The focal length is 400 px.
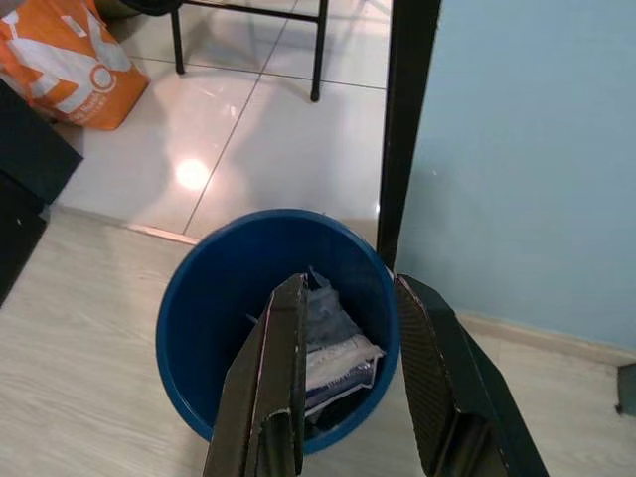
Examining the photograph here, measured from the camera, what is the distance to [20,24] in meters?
0.790

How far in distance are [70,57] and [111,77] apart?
0.103 meters

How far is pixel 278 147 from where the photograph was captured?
97.4 centimetres

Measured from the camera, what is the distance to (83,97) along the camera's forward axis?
3.100 feet

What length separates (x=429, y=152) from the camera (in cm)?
35.1

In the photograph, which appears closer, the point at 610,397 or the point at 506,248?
the point at 506,248

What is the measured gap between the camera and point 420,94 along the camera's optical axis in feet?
0.965

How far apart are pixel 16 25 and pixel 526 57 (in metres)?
0.944

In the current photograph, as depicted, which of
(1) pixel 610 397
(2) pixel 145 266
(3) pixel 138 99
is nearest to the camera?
(1) pixel 610 397

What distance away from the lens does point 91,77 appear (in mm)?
928

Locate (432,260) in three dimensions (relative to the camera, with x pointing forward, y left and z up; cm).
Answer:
(54.6, -15.4, -3.5)

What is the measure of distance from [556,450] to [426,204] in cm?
51.9

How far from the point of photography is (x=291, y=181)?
929 millimetres

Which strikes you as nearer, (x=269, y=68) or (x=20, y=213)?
(x=20, y=213)

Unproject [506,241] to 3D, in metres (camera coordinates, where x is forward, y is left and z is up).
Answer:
(0.449, -0.208, -0.007)

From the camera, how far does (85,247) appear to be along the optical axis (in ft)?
2.966

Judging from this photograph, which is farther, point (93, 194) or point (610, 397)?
point (93, 194)

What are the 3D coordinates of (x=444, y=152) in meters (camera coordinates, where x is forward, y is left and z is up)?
(0.345, -0.108, 0.070)

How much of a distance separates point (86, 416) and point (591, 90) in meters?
0.886

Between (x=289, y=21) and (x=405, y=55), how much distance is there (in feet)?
3.424

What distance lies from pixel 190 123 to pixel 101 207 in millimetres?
297

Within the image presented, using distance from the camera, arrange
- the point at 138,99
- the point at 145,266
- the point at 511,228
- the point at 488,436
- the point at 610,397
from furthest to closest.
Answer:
1. the point at 138,99
2. the point at 145,266
3. the point at 610,397
4. the point at 511,228
5. the point at 488,436

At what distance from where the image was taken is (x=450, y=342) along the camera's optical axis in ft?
0.261
